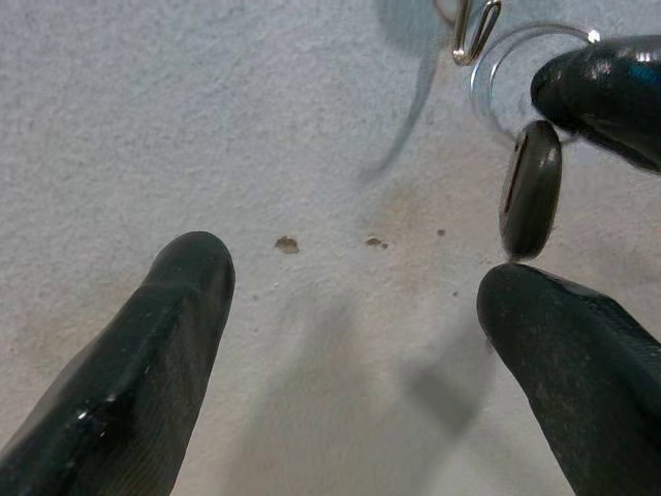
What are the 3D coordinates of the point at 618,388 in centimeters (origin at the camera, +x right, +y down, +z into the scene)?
(4.2, 2.1, 6.1)

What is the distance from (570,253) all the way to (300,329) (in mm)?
130

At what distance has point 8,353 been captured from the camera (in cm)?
15.3

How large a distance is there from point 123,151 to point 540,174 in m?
0.121

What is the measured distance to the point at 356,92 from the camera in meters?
0.138

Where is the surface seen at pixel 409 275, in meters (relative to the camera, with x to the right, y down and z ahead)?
(0.034, 0.012, 0.181)

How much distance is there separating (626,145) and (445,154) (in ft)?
0.201

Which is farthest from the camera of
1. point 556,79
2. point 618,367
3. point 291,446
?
point 291,446

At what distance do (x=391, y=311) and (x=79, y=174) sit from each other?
0.132 metres

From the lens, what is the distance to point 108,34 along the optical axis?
114 mm

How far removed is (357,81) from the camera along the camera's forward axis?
13.6 cm

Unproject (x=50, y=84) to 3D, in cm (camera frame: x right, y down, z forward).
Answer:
(-7.9, -4.6, 11.6)

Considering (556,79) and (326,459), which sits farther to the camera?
(326,459)

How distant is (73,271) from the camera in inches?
5.68

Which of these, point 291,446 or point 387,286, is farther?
point 291,446

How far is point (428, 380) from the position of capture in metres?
0.215

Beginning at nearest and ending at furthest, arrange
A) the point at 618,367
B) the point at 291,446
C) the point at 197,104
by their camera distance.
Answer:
the point at 618,367 → the point at 197,104 → the point at 291,446

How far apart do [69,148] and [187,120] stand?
1.42 inches

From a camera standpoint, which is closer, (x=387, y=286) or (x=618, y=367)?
(x=618, y=367)

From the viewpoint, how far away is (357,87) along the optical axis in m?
0.137

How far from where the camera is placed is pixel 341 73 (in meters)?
0.134

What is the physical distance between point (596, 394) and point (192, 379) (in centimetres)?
6.8

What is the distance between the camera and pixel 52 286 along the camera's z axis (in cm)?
14.5
